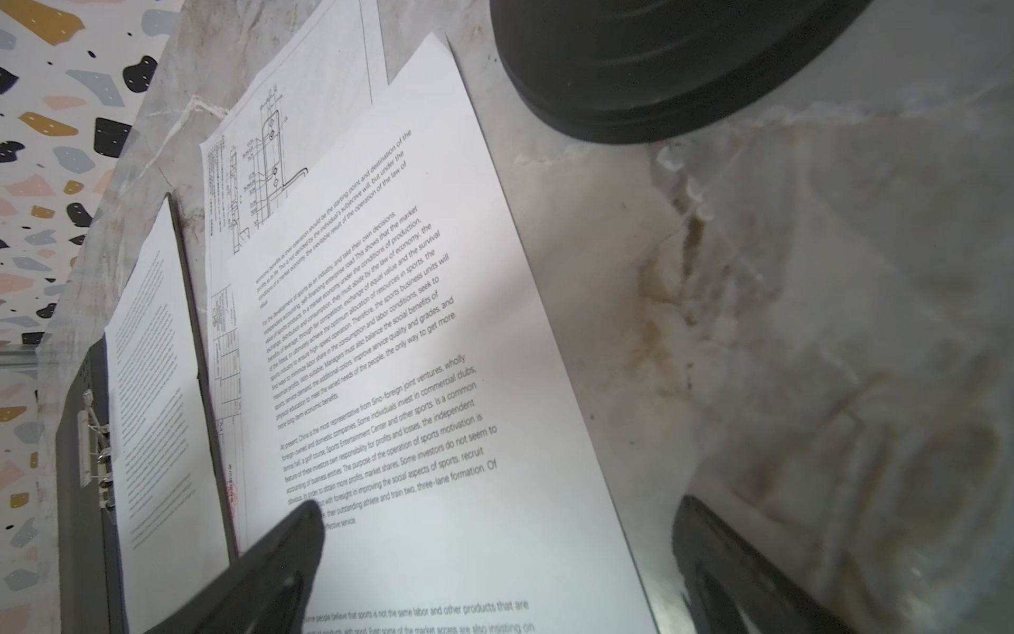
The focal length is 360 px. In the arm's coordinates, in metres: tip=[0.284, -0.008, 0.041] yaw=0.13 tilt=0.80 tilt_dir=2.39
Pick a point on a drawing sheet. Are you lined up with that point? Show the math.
Drawing sheet: at (322, 80)
Where the gripper would land if lowered vertically: (542, 483)
Gap right in the image ≈ -0.131 m
Gap up in the image ≈ 0.187 m
Image right, in the arm's axes = (cos(yaw), sin(yaw)) = (cos(0.13), sin(0.13)) = (0.992, 0.130)
Image up, in the arm's axes = (-sin(yaw), cos(yaw)) = (-0.130, 0.992)
Move = gap right · image right + gap up · image up = -0.131 · (0.992, 0.130) + 0.187 · (-0.130, 0.992) = (-0.154, 0.168) m
New position = tip + move = (0.284, -0.008) + (-0.154, 0.168) = (0.130, 0.160) m
Length of the move = √((-0.154)² + 0.168²) = 0.228 m
Lined up (within 0.02 m)? 0.228 ≥ 0.02, so no
